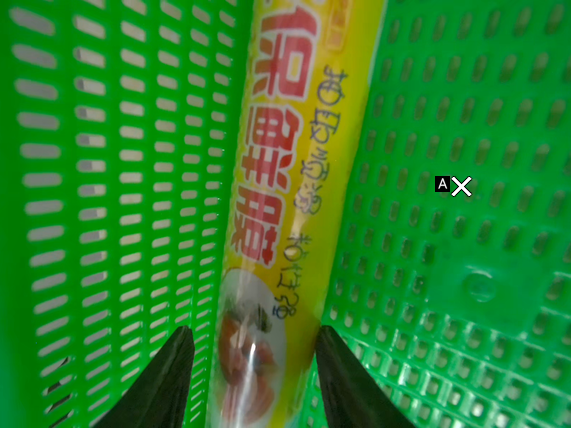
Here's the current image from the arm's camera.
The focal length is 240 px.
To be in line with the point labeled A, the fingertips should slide sixty-nine millimetres to the right.
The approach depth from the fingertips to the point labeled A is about ten millimetres.
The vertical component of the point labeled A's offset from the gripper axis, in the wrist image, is fifty-eight millimetres up.
